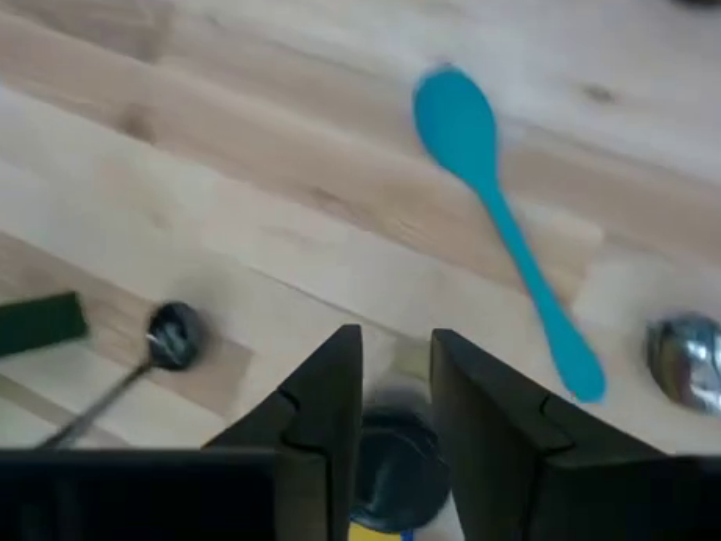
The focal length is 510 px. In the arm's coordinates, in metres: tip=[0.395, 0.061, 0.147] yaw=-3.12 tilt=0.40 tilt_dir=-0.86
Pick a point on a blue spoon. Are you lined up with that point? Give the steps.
Blue spoon: pixel (504, 225)
Where the gripper would land: (452, 282)
Error right in the picture ≈ 0.026 m
Error up in the picture ≈ 0.029 m
Picture right, in the arm's axes = (cos(yaw), sin(yaw)) = (cos(-3.12), sin(-3.12)) = (-1.000, -0.022)
Picture up, in the arm's axes = (-sin(yaw), cos(yaw)) = (0.022, -1.000)
Move = error right × picture right + error up × picture up = 0.026 × (-1.000, -0.022) + 0.029 × (0.022, -1.000) = (-0.025, -0.030) m
Goal = tip + move = (0.395, 0.061) + (-0.025, -0.030) = (0.370, 0.031) m
Length of the move = √((-0.025)² + (-0.030)²) = 0.039 m
Lined up (within 0.02 m)? 0.039 ≥ 0.02, so no
